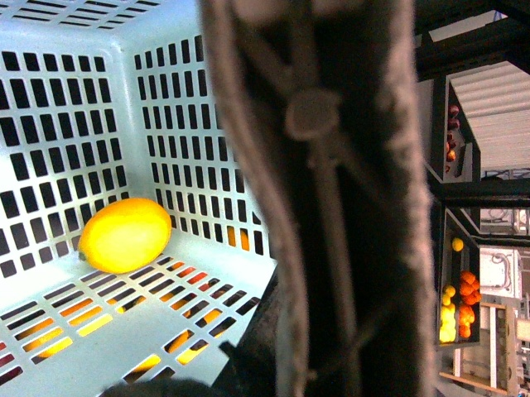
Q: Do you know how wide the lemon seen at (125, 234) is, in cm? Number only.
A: 7.9
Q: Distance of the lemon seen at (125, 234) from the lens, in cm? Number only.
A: 29.1
